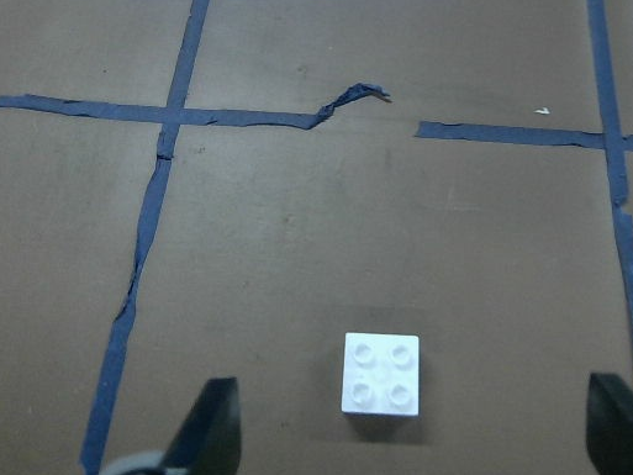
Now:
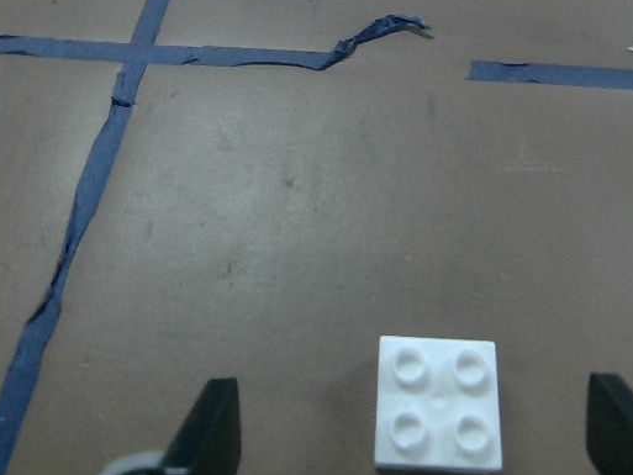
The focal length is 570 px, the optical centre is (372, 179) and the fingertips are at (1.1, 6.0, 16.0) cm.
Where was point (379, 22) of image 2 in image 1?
[351, 89]
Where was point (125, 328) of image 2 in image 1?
[180, 324]
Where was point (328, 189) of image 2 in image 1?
[314, 224]
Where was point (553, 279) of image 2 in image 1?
[465, 289]
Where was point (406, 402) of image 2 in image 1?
[361, 374]
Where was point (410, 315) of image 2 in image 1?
[368, 314]
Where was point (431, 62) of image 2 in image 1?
[389, 122]
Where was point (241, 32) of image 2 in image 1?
[248, 97]
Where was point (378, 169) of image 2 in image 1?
[349, 209]
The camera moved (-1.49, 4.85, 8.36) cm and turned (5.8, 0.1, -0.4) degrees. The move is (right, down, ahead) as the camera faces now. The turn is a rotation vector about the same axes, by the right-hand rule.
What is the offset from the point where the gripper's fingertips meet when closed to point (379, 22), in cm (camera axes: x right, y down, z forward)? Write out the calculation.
In image 1: (351, 89)
Lens distortion: small
Without the rotation = (351, 89) rotated by (-5.8, -0.1, 0.4) degrees = (351, 147)
Shift in y = 147 - 22 = 125 px
Pixels from centre = 147 - 179 = -32 px
Depth = (focal length * move down - pixels from centre * move ahead) / shift = (570 * 4.85 - (-32) * 8.36) / 125 = (2764.5 - (-267.52)) / 125 = 3032.02 / 125 = 24.3 cm
Right of the camera = (x - centre x) * depth / focal length = (379 - 372) * 24.3 / 570 = 0.3 cm
Down from the camera = (y - centre y) * depth / focal length = (22 - 179) * 24.3 / 570 = -6.7 cm
From the fingertips = (right, down, depth) - fingertips = (0.3, -6.7, 24.3) - (1.1, 6.0, 16.0) = (-0.8, -12.7, 8.3) cm
Would closing now pinch that exact spot? no
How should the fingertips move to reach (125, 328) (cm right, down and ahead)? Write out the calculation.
In image 1: (180, 324)
Lens distortion: small
Without the rotation = (180, 324) rotated by (-5.8, -0.1, 0.4) degrees = (172, 386)
Shift in y = 386 - 328 = 58 px
Pixels from centre = 386 - 179 = 207 px
Depth = (focal length * move down - pixels from centre * move ahead) / shift = (570 * 4.85 - 207 * 8.36) / 58 = (2764.5 - 1730.52) / 58 = 1033.98 / 58 = 17.8 cm
Right of the camera = (x - centre x) * depth / focal length = (125 - 372) * 17.8 / 570 = -7.7 cm
Down from the camera = (y - centre y) * depth / focal length = (328 - 179) * 17.8 / 570 = 4.7 cm
From the fingertips = (right, down, depth) - fingertips = (-7.7, 4.7, 17.8) - (1.1, 6.0, 16.0) = (-8.8, -1.3, 1.8) cm
Would closing now pinch that exact spot? no
